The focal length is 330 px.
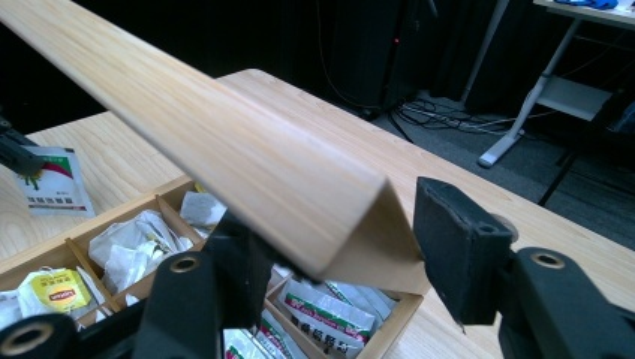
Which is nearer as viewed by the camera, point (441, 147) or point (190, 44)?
point (190, 44)

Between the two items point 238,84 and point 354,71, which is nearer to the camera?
point 238,84

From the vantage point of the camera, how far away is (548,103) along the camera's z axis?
1.691 m

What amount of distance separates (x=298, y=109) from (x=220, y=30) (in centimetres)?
89.1

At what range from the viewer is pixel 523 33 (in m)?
1.872

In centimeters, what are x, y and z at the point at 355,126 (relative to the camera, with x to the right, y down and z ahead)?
(6.5, -8.9, 55.1)

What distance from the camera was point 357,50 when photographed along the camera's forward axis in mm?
1724

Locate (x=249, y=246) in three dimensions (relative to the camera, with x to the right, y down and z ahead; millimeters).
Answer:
(-14, 14, 69)

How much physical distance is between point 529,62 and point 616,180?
82.0 centimetres

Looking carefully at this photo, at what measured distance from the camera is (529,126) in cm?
206.4

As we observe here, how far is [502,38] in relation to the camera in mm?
1910

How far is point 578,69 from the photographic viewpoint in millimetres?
1781

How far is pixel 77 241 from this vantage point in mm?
242

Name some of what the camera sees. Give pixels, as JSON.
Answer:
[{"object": "raised box lid", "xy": [223, 150]}]

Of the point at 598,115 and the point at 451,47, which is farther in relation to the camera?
the point at 451,47

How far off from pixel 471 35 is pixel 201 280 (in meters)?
2.400

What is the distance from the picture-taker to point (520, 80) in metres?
2.048

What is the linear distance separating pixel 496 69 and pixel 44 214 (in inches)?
90.26
